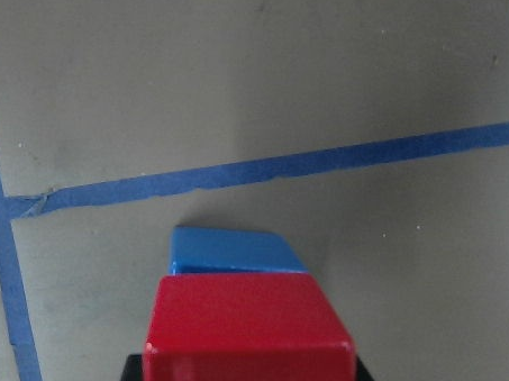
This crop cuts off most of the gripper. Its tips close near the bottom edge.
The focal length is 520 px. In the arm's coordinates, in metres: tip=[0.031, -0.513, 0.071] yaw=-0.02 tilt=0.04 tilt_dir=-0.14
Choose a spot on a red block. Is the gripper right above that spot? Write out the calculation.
Red block: pixel (248, 357)
Where the gripper would land: (240, 380)
Offset right in the picture: about 0.000 m
Offset up in the picture: about 0.022 m
Picture right, in the arm's axes = (cos(yaw), sin(yaw)) = (cos(-0.02), sin(-0.02)) = (1.000, -0.020)
Picture up, in the arm's axes = (-sin(yaw), cos(yaw)) = (0.020, 1.000)
Move = offset right * picture right + offset up * picture up = 0.000 * (1.000, -0.020) + 0.022 * (0.020, 1.000) = (0.000, 0.022) m
Goal = tip + move = (0.031, -0.513) + (0.000, 0.022) = (0.031, -0.491) m
Length of the move = sqrt(0.000^2 + 0.022^2) = 0.022 m
Lined up (within 0.02 m)? 0.022 >= 0.02, so no
